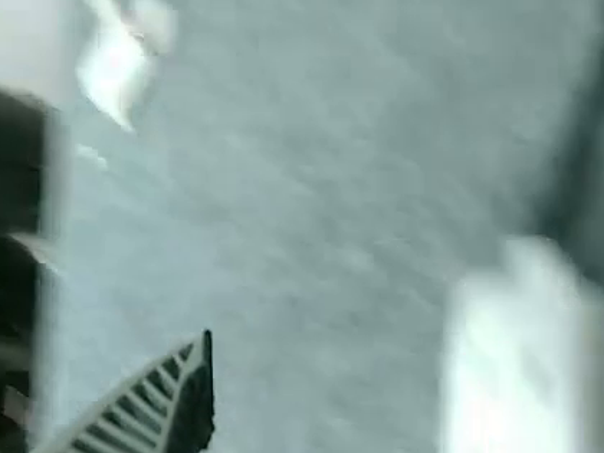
farther target (point (160, 189), point (82, 273)):
point (82, 273)
depth of point (275, 207) (cm):
23.3
distance camera to point (450, 317) (cm):
17.1
line length point (275, 207) to point (555, 91) (cm):
10.6
point (412, 243) → point (525, 223) length (cm):
3.4
